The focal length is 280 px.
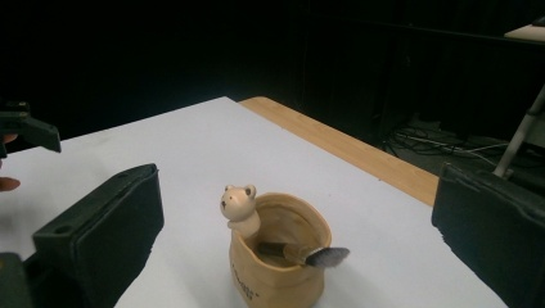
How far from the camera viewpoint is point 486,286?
0.828 feet

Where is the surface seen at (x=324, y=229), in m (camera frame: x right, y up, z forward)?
(0.040, -0.058, 0.214)

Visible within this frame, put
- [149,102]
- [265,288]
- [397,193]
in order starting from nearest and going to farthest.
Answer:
1. [265,288]
2. [397,193]
3. [149,102]

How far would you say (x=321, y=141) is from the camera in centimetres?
50.6

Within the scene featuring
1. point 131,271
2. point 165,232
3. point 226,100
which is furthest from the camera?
point 226,100

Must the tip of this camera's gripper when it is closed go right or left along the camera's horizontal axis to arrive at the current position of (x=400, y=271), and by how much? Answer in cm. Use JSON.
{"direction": "right", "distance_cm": 11.4}

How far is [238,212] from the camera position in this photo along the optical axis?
20.1cm

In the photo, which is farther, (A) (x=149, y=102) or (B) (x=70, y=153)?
(A) (x=149, y=102)

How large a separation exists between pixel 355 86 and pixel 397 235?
51.57 inches

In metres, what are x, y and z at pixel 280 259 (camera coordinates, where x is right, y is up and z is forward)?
(0.008, -0.101, 0.265)

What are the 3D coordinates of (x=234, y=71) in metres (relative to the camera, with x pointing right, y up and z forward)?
(-0.153, 0.340, 1.146)

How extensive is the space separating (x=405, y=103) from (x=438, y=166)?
1.423ft

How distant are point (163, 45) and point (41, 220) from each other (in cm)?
69.4

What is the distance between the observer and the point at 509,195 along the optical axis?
66mm

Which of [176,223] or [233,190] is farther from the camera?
[176,223]

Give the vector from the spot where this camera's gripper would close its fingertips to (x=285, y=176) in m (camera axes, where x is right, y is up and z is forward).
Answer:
(0.011, -0.025, 0.278)

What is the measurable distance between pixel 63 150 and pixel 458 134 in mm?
2073

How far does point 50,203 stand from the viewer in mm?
341

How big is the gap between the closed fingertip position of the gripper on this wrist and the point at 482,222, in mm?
62

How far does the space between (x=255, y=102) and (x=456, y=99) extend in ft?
5.32

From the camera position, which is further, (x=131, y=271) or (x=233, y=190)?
(x=233, y=190)

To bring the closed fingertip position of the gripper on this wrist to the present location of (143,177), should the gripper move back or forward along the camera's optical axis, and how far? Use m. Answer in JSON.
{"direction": "back", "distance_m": 0.034}

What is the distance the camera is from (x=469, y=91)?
5.511 feet

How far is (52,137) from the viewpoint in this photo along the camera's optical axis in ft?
0.86

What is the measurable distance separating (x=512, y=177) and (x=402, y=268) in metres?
1.66

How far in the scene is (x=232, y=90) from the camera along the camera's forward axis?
1.17 meters

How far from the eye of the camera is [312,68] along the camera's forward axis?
1521 mm
